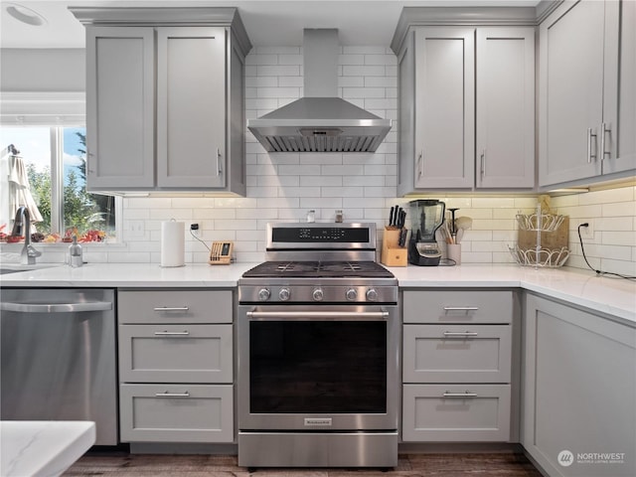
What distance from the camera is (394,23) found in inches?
87.4

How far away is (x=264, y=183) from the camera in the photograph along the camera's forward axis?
2.51 meters

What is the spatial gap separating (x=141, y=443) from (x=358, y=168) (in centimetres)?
214

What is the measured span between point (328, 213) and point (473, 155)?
1.01 meters

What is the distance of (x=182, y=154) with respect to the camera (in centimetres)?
212

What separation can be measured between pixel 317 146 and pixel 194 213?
3.31 feet

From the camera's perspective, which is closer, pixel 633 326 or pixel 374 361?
pixel 633 326

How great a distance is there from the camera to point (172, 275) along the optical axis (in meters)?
1.93

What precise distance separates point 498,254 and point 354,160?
1.24 metres

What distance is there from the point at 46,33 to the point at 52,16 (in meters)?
0.26

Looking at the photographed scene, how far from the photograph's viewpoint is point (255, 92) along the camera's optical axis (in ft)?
8.14

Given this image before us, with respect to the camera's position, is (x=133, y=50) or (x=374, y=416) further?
(x=133, y=50)

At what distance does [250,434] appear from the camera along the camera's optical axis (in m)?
1.75

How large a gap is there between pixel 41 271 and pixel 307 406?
1742 millimetres

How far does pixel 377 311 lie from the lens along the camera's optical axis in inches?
67.7

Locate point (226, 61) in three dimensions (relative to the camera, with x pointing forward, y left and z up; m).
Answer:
(2.10, 0.56, 1.08)

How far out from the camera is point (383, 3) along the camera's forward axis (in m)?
2.03

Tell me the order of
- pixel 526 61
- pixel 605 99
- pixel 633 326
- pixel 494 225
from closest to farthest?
pixel 633 326
pixel 605 99
pixel 526 61
pixel 494 225

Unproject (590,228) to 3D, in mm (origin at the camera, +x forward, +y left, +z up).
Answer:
(2043, -1613, 62)

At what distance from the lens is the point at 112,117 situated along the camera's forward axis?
2111 millimetres

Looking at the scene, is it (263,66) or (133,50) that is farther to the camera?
(263,66)

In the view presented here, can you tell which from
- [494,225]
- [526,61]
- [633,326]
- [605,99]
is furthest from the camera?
[494,225]

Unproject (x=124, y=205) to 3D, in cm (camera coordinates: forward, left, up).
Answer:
(252, 141, 24)
